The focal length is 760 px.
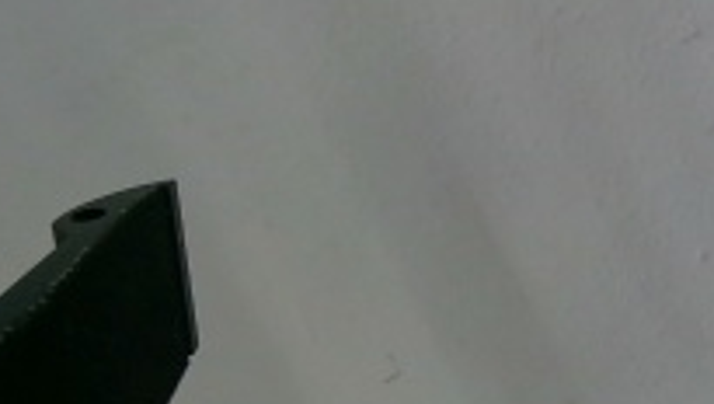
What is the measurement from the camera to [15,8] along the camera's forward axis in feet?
0.684

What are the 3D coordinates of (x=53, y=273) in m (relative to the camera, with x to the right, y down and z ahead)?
(-0.029, 0.007, 0.079)

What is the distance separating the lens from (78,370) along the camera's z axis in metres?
0.080

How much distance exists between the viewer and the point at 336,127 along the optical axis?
0.208 meters

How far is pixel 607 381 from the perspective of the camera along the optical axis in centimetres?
21.3

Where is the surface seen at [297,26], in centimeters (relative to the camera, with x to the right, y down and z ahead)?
(-1.5, -4.7, 20.5)

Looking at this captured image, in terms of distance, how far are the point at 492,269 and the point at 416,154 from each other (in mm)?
39

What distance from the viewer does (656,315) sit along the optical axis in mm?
210

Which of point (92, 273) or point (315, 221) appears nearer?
point (92, 273)

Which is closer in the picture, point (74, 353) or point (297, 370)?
point (74, 353)

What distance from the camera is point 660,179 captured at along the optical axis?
205mm

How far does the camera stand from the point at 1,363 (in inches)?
2.69

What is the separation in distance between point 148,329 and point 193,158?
121mm

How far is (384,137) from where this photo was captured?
0.682 ft

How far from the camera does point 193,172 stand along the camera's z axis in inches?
8.34

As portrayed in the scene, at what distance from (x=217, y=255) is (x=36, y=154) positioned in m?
0.054

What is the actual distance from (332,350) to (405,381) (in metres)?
0.022

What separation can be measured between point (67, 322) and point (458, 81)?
0.145m

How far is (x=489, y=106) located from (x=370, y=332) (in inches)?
2.80

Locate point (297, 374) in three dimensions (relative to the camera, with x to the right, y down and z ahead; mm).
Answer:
(-15, 48, 218)

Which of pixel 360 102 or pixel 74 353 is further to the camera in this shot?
pixel 360 102
